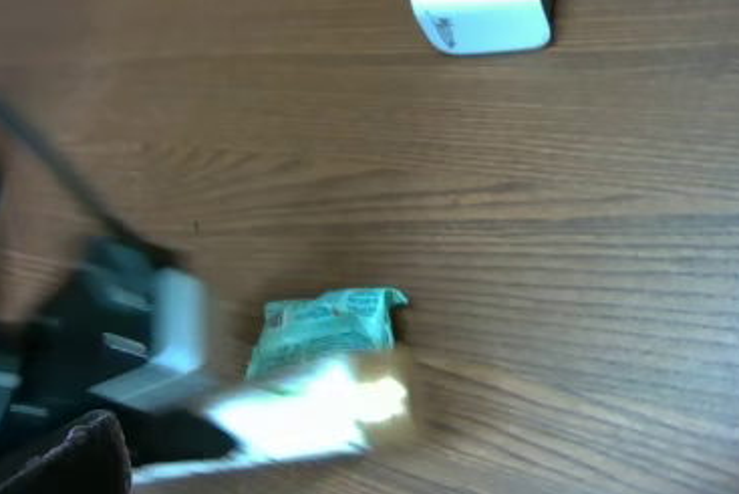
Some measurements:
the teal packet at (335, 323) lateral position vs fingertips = Left: 0.069 meters.
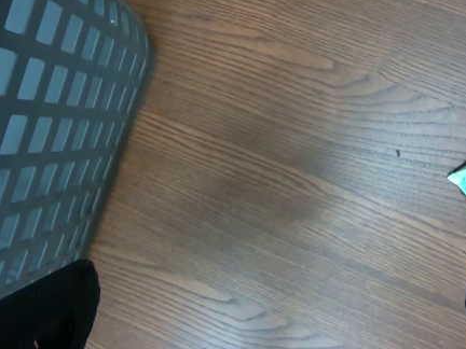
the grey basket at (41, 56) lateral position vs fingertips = Left: 0.149 meters.
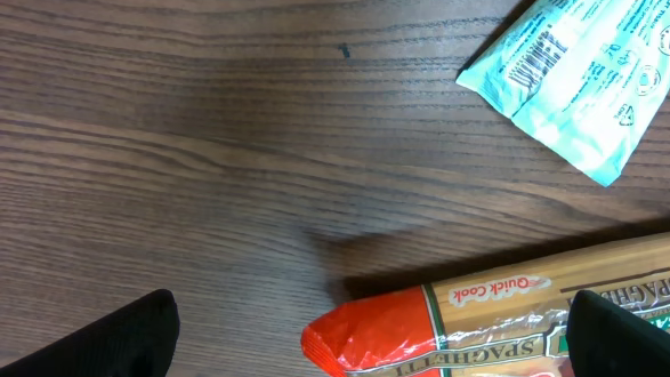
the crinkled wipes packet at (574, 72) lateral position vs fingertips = Right: 0.090 meters.
